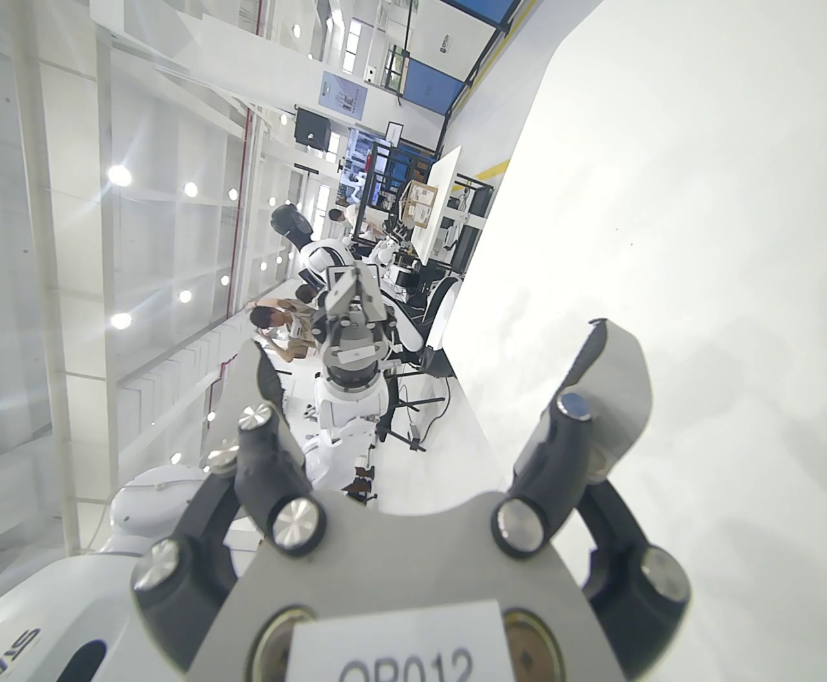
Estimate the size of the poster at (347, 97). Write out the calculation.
True span ≈ 59.1 cm
Edges: (321, 87), (364, 104)
Apparent span = √((364 − 321)² + (104 − 87)²) = 46 px
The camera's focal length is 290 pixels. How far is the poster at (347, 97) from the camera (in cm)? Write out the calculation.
Depth = focal length × true span / apparent span = 290 × 59.1 / 46 = 372.6 cm
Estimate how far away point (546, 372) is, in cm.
31.2
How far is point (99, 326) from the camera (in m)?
3.255
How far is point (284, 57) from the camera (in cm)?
363.4
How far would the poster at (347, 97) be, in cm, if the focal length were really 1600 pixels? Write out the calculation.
Depth = focal length × true span / apparent span = 1600 × 59.1 / 46 = 2055.7 cm
